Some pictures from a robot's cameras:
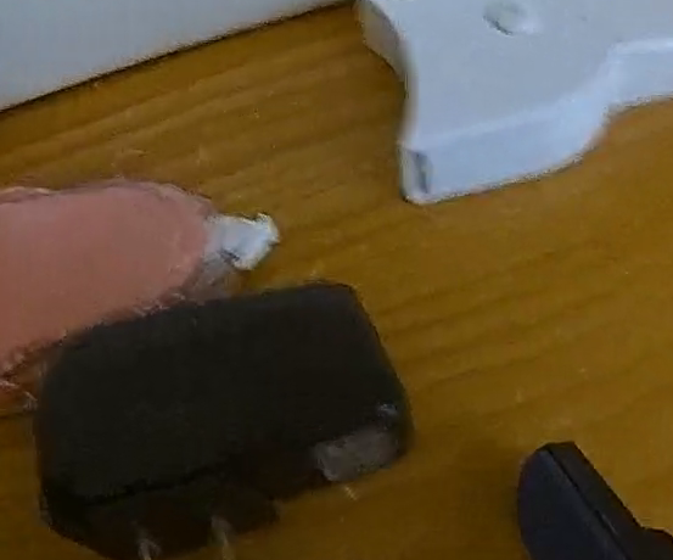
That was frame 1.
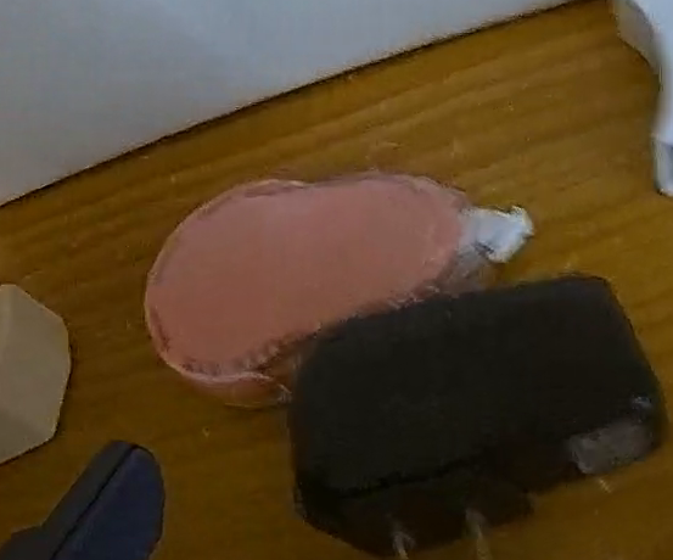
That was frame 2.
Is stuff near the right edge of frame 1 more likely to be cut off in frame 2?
yes

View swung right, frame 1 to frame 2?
no

